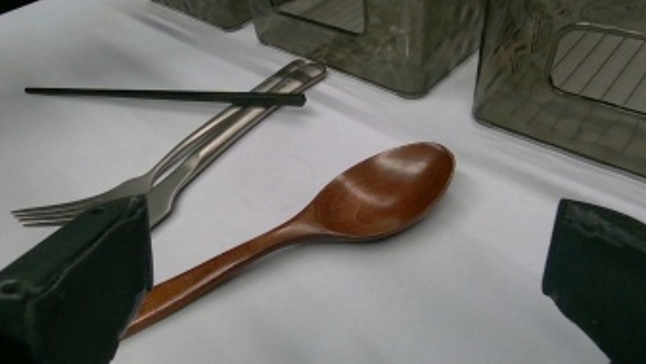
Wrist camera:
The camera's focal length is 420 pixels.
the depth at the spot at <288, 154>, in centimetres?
Roughly 22.3cm from the viewpoint.
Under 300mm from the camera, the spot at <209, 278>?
yes
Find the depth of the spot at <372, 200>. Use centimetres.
The spot at <372, 200> sits about 17.4cm away.
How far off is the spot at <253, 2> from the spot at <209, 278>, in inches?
The distance is about 8.2in.
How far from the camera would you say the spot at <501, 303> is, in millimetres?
Its depth is about 150mm.
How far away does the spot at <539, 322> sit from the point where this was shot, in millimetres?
Roughly 144mm from the viewpoint.
